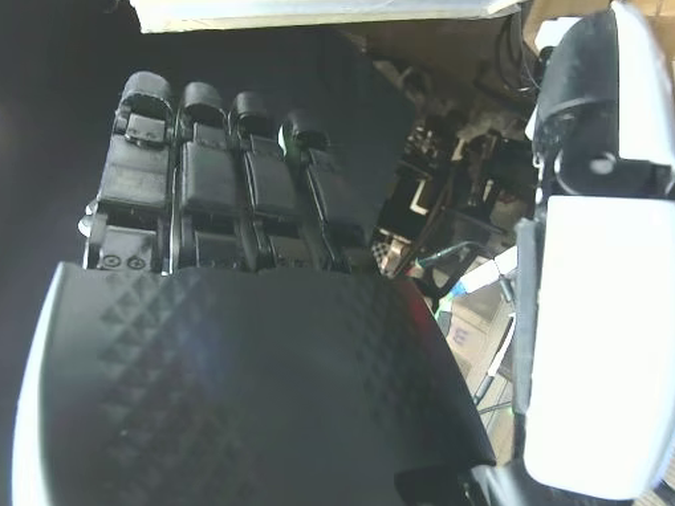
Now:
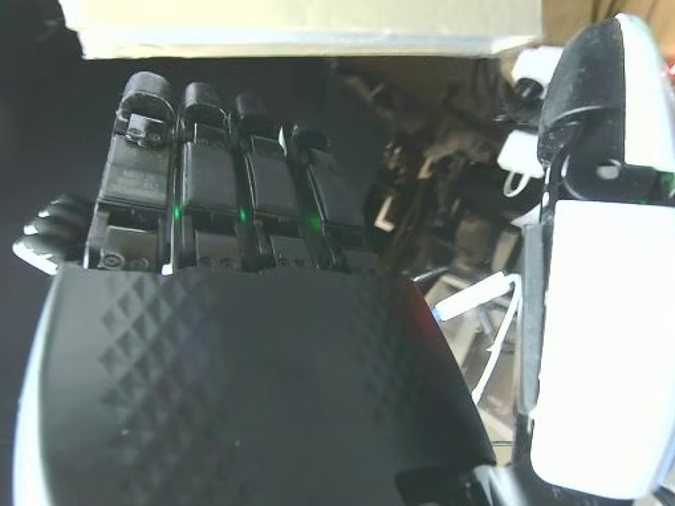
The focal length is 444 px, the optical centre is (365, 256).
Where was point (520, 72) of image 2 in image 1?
[542, 41]
